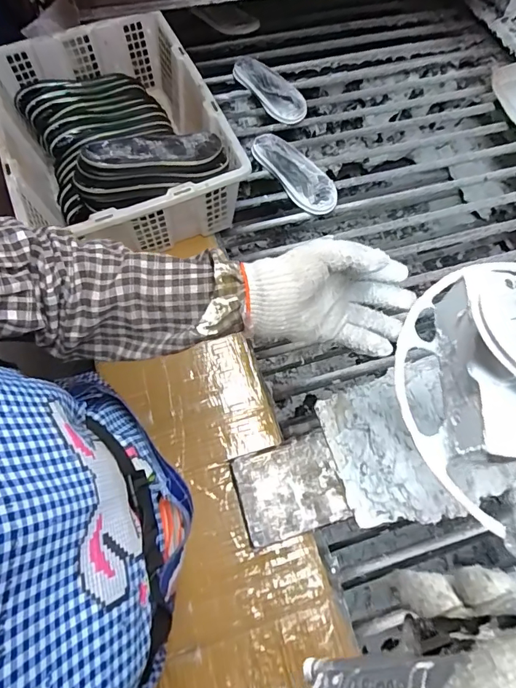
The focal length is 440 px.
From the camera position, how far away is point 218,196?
0.698m

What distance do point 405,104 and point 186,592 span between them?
1213mm

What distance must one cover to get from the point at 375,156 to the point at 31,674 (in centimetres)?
138.4

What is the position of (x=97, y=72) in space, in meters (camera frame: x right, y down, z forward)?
(-0.347, -0.590, 0.853)

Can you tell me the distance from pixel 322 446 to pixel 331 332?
241 mm

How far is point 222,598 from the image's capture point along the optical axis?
59.8cm

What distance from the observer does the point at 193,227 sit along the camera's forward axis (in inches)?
29.03

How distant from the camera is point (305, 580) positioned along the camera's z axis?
0.604m

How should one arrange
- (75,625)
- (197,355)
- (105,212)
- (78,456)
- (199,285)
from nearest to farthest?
(75,625)
(78,456)
(199,285)
(105,212)
(197,355)

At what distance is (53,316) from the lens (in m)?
0.383

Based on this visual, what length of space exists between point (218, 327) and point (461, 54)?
124.0cm

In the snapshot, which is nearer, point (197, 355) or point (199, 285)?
point (199, 285)

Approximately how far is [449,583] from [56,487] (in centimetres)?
23.9

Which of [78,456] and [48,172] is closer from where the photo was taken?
[78,456]

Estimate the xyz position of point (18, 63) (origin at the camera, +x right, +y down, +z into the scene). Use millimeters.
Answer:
(-473, -555, 768)

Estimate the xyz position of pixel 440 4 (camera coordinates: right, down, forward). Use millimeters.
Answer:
(537, -1007, 1189)

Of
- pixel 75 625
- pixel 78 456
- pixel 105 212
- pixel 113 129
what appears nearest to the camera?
pixel 75 625

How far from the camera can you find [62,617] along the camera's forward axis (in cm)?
28.7

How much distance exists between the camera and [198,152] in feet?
2.220

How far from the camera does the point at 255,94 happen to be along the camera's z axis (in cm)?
98.6

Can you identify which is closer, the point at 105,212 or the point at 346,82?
the point at 105,212

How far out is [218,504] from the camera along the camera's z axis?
0.632m

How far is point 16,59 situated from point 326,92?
744mm
